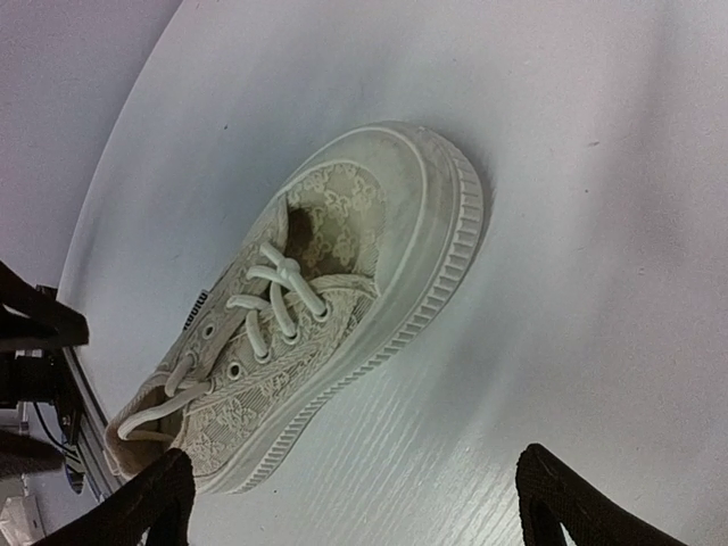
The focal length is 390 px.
hand-frame displacement to the cream-white fabric sneaker:
0 millimetres to the left, 27 millimetres up, 83 millimetres forward.
